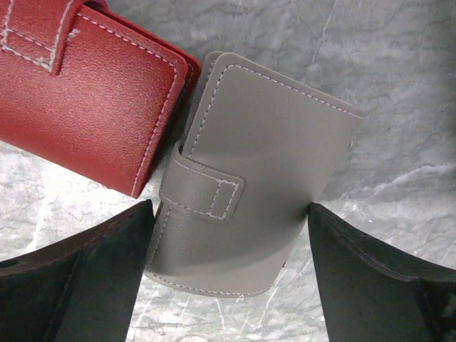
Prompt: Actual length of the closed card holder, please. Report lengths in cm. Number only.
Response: 10.4

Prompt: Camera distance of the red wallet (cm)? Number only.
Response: 11.2

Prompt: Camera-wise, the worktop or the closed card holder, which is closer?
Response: closed card holder

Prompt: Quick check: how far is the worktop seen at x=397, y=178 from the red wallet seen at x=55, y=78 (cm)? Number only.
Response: 16.5

